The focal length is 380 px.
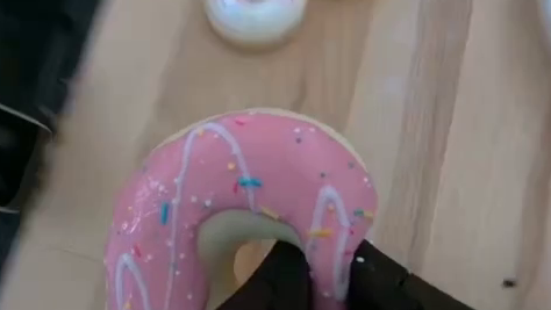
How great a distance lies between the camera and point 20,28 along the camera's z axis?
190mm

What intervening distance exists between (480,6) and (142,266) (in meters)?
0.182

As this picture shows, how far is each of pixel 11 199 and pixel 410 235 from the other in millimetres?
172

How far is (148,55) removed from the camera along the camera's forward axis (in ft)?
0.608

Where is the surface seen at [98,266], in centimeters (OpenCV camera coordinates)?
(-7.8, 4.9, 16.4)

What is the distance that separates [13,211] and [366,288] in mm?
165

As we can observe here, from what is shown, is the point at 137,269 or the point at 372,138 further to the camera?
the point at 372,138

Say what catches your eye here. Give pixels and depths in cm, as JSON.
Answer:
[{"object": "pink donut", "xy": [240, 216], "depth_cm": 9.0}, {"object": "tabletop", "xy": [455, 197], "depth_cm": 15.7}]

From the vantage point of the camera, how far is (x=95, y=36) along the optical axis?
7.50 inches

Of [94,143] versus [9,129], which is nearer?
[9,129]

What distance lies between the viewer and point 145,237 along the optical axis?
9.3cm

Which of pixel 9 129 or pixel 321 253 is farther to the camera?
pixel 9 129

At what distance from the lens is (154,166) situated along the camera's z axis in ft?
0.317

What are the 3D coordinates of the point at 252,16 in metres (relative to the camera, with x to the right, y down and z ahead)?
(-0.010, -0.061, 0.170)

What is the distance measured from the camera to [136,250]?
9.3 cm

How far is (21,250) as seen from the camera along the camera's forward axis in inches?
6.65

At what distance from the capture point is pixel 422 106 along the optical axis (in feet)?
0.551

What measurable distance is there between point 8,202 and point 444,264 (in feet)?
0.612
